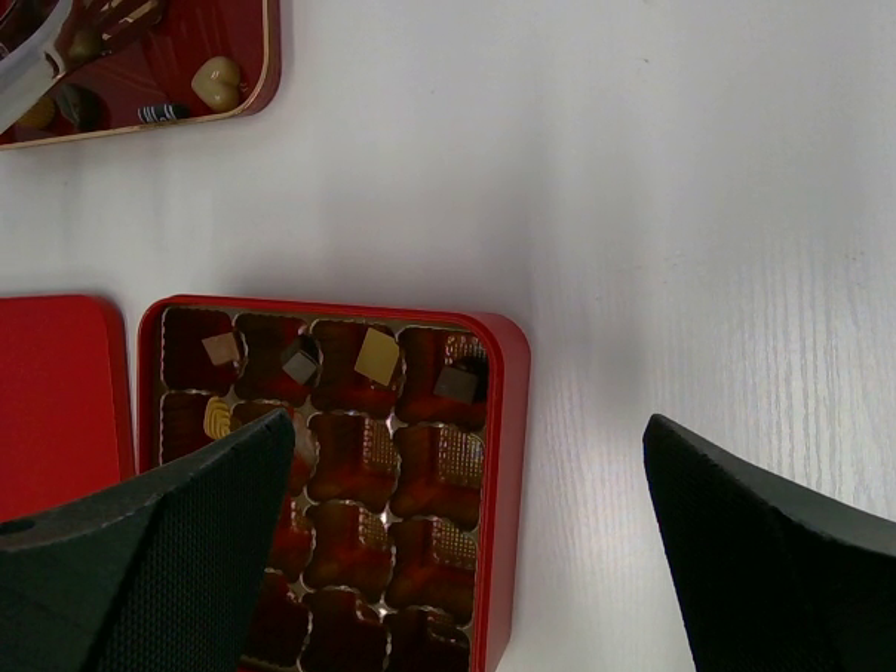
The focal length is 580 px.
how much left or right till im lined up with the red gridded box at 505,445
right by 0.6 inches

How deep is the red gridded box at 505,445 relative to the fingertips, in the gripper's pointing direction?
1.9 inches

